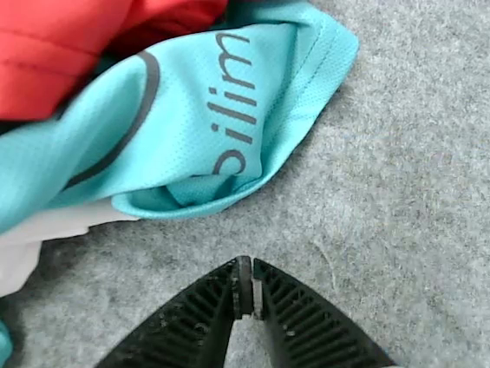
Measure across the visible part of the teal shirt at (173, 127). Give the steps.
True span ≈ 6.0 cm
Edges: (138, 54), (215, 212)
Span in the image = √((215 − 138)² + (212 − 54)²) = 176 px
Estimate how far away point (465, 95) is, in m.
0.192
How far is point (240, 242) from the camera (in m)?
0.163
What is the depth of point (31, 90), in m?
0.092
